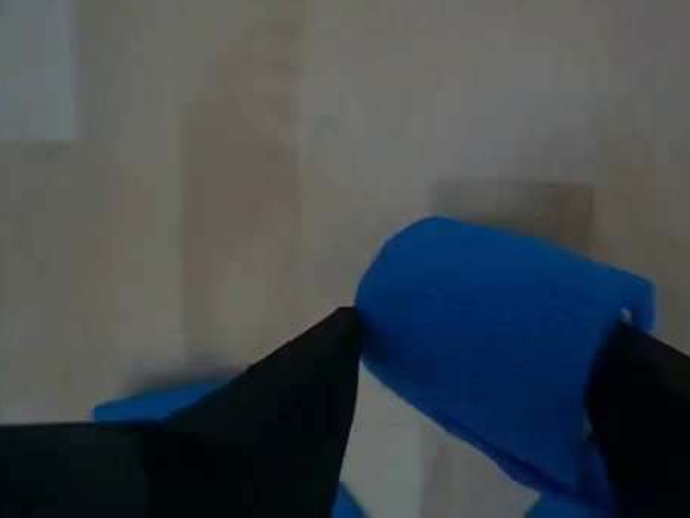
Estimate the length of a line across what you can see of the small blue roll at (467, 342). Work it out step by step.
True size ≈ 4.7 cm
Edge pixels: (357, 307), (585, 380)
Size in pixels = sqrt((585 - 357)^2 + (380 - 307)^2) = 239 px
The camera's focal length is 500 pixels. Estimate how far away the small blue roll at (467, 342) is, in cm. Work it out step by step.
Depth = focal length * true size / size in pixels = 500 * 4.7 / 239 = 9.8 cm
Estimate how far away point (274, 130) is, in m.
0.150
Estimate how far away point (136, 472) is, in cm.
3.6
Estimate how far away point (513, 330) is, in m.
0.090
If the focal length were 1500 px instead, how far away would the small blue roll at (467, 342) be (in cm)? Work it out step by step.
Depth = focal length * true size / size in pixels = 1500 * 4.7 / 239 = 29.5 cm
